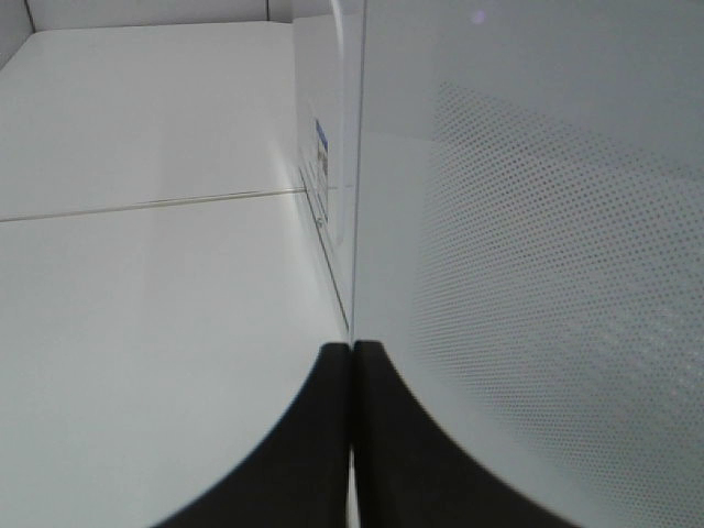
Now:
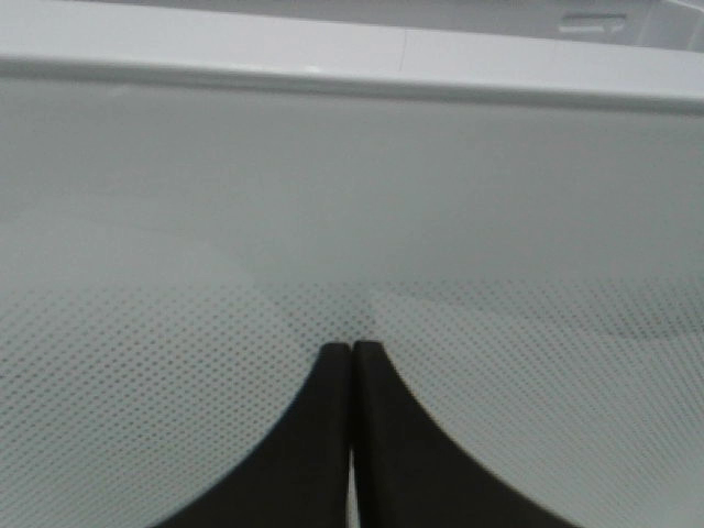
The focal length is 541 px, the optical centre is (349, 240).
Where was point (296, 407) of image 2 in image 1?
on the gripper
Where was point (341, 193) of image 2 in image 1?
out of view
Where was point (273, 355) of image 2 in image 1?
out of view
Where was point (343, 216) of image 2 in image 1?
out of view
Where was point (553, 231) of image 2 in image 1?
out of view
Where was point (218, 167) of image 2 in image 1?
out of view
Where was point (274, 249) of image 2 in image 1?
out of view
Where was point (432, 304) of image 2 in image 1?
out of view
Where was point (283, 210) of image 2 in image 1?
out of view
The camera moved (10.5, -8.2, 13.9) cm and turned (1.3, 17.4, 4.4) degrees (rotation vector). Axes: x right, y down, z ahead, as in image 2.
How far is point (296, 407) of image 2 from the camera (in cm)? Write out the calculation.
Match in image 1: it moves with the camera, so can't triangulate
Depth ≈ 8.9 cm
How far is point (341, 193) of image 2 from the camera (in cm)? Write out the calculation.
Match in image 1: out of view, so can't triangulate
Depth ≈ 11.0 cm
